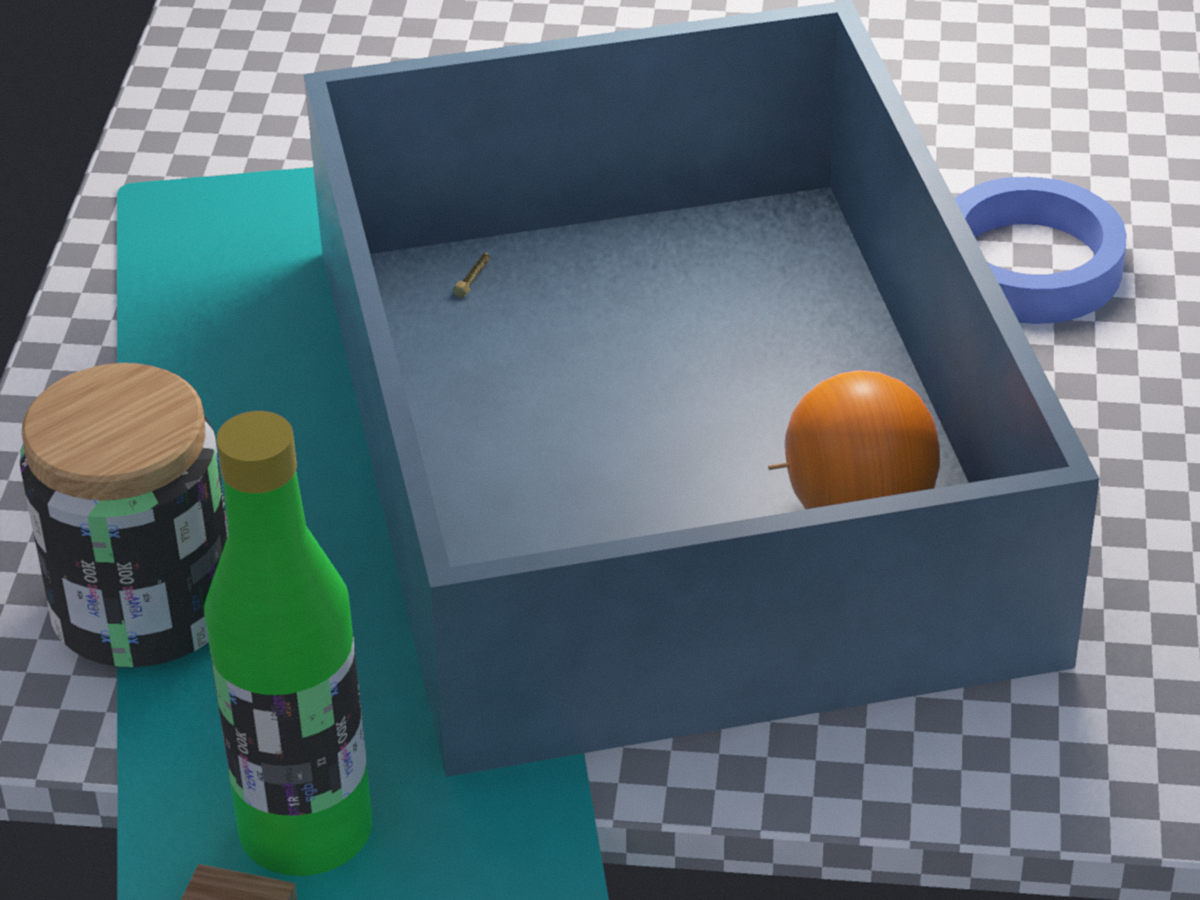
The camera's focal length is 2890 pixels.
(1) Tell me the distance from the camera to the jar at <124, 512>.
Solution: 1.30 m
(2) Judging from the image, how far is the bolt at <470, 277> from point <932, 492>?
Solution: 0.39 m
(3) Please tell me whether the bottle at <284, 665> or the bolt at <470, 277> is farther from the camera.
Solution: the bolt
